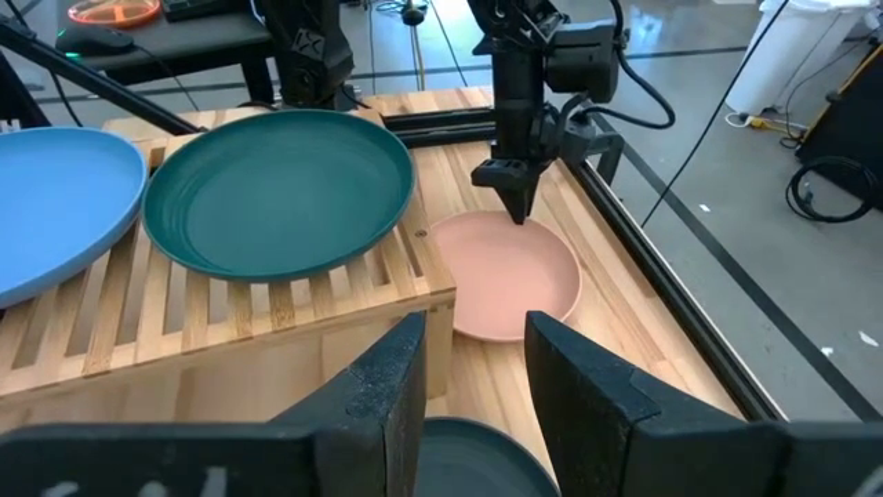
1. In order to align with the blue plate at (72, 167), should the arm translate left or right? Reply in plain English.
It's left for the blue plate at (72, 167).
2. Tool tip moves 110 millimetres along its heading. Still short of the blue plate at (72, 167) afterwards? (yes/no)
Yes
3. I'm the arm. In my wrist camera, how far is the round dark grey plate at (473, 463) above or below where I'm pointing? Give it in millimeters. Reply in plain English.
That's 243 millimetres down, gripper frame.
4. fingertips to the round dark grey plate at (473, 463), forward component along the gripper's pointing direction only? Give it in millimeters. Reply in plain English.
193 millimetres or so.
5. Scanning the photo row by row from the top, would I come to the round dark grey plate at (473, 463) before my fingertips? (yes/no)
No.
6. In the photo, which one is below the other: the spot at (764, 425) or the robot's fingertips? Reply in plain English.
The spot at (764, 425) appears below the robot's fingertips in the photo.
